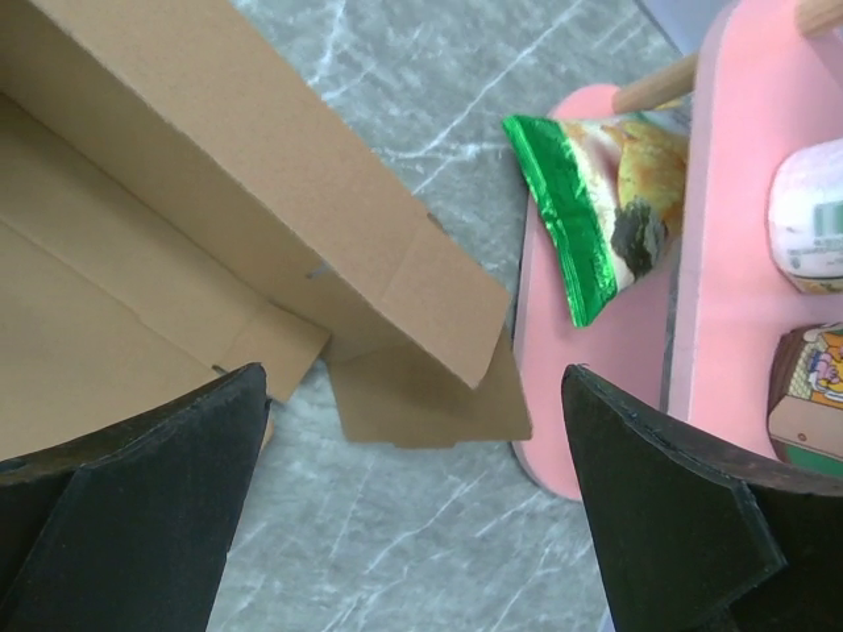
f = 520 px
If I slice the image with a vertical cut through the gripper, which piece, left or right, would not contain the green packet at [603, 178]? left
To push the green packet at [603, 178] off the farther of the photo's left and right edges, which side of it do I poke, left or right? right
